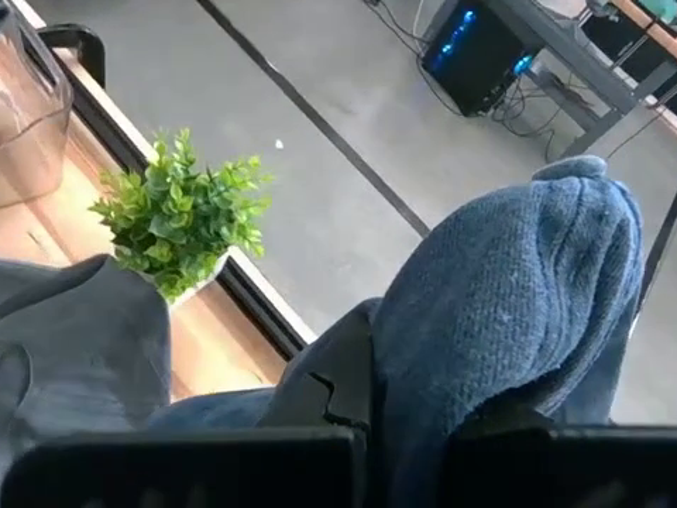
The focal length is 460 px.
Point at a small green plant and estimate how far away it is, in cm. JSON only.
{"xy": [182, 212], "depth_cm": 29.9}
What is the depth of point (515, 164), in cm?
260.0
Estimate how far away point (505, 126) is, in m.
2.786
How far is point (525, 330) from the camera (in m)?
0.075
